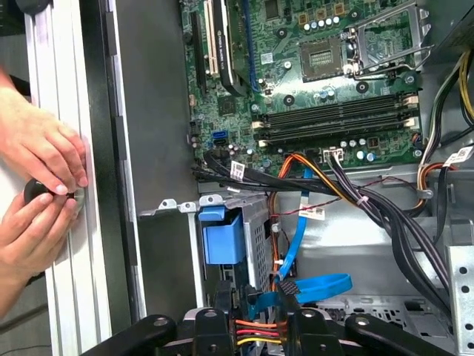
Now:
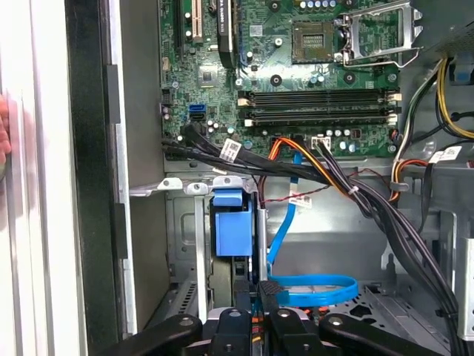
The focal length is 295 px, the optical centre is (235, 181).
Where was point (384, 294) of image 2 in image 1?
[428, 312]
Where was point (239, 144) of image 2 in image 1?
[244, 165]
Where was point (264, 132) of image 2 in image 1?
[280, 150]
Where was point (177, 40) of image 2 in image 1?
[198, 79]
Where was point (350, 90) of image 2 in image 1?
[363, 100]
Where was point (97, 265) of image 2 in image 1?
[115, 270]
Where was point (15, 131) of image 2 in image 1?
[90, 168]
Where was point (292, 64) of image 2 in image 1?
[303, 82]
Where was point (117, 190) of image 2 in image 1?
[127, 211]
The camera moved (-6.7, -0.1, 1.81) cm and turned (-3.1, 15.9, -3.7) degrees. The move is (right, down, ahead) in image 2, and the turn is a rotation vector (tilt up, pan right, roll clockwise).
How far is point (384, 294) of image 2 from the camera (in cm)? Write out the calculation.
Match in image 1: (428, 312)
Lens distortion: small
With the camera's turn undone = (428, 312) rotated by (3.1, -15.9, 3.7) degrees = (317, 287)
Shift in x = 317 - 384 = -67 px
Pixels from centre = 317 - 235 = 82 px
Depth = (focal length · move right - pixels from centre · move ahead) / shift = (295 · (-6.7) - 82 · 1.81) / (-67) = (-1976.5 - 148.42) / (-67) = -2124.92 / (-67) = 31.7 cm
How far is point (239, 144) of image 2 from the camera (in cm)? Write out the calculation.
Match in image 1: (244, 165)
Lens distortion: small
With the camera's turn undone = (244, 165) rotated by (3.1, -15.9, 3.7) degrees = (162, 146)
Shift in x = 162 - 239 = -77 px
Pixels from centre = 162 - 235 = -73 px
Depth = (focal length · move right - pixels from centre · move ahead) / shift = (295 · (-6.7) - (-73) · 1.81) / (-77) = (-1976.5 - (-132.13)) / (-77) = -1844.37 / (-77) = 24.0 cm
